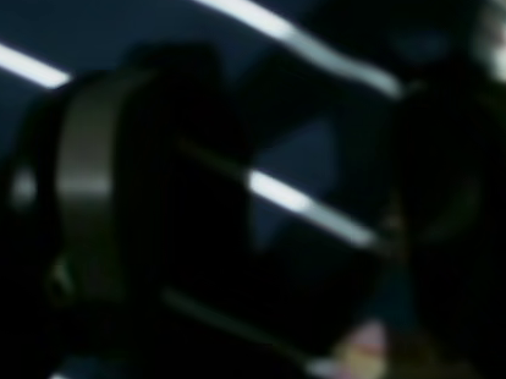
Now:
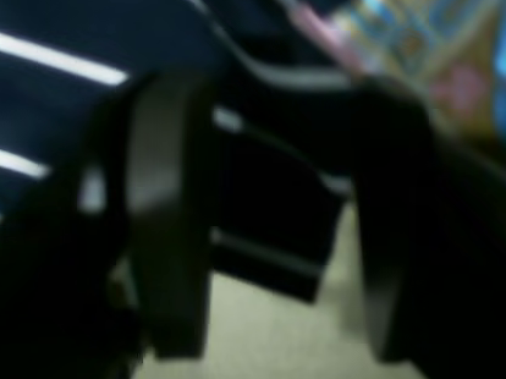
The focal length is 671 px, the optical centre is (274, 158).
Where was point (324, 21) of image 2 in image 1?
hidden
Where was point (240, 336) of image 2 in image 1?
out of view
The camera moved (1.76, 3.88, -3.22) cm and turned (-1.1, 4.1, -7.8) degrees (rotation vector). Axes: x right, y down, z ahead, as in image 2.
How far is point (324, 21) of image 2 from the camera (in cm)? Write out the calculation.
Match in image 1: hidden, so can't triangulate
Depth by eye ≈ 15.5 cm
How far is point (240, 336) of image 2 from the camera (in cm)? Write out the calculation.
Match in image 1: out of view, so can't triangulate
Depth by eye ≈ 97.0 cm
